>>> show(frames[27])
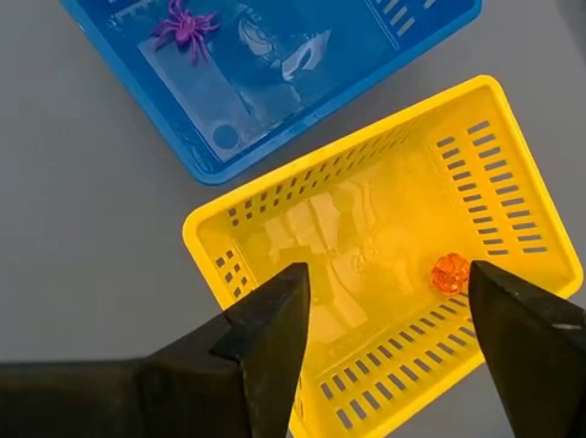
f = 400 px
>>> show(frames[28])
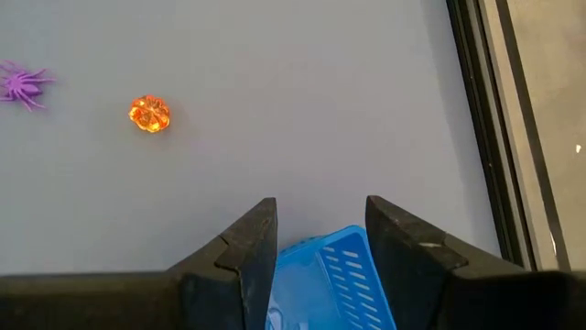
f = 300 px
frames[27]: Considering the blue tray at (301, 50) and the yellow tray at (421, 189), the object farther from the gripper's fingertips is the blue tray.
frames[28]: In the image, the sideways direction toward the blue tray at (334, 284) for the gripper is right.
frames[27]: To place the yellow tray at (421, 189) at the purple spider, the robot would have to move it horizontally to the left in the image.
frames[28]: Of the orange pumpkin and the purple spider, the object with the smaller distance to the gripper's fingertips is the orange pumpkin.
